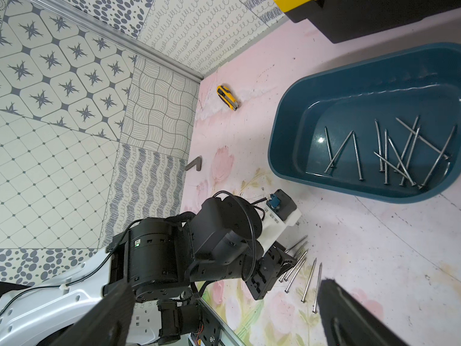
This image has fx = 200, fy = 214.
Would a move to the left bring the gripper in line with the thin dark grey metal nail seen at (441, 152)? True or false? false
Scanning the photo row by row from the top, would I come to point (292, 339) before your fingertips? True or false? False.
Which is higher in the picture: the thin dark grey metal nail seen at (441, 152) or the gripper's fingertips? The thin dark grey metal nail seen at (441, 152) is higher in the picture.
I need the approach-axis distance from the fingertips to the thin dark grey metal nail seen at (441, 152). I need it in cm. 16.1 cm from the fingertips.
